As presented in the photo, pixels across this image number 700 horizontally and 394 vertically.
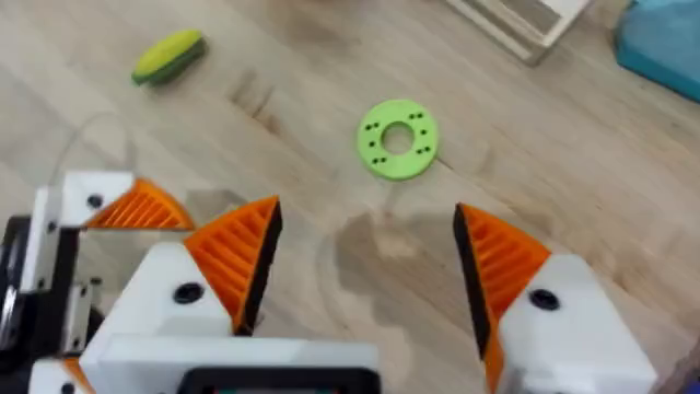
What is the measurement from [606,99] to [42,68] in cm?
68.1

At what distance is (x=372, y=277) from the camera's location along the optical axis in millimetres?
446

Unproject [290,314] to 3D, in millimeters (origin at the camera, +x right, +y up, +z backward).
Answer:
(-72, -140, -452)

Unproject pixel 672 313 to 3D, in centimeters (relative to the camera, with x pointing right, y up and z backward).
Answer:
(32.8, -12.7, -41.3)

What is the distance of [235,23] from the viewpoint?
1.606ft

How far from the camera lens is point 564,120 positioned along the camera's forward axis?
1.453 ft

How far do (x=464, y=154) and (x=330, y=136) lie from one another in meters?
0.153

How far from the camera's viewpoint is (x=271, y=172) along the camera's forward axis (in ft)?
1.537

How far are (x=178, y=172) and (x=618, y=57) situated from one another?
1.692 ft

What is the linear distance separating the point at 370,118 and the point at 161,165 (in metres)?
0.258

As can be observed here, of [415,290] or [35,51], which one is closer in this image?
[415,290]

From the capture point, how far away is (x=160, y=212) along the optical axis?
0.987 ft

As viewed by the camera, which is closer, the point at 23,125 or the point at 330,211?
the point at 330,211

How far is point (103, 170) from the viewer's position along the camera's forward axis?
48.9 centimetres

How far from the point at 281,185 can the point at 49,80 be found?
0.332 meters

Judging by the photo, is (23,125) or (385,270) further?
(23,125)

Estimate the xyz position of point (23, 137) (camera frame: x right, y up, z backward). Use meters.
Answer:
(-0.417, 0.068, -0.504)

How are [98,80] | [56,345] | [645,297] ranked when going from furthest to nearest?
[98,80]
[645,297]
[56,345]

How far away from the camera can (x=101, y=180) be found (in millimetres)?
299

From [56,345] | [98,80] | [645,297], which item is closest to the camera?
[56,345]

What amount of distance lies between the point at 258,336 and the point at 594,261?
1.235ft

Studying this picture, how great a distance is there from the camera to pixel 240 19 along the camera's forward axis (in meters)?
0.490

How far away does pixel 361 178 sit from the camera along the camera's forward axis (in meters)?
0.458
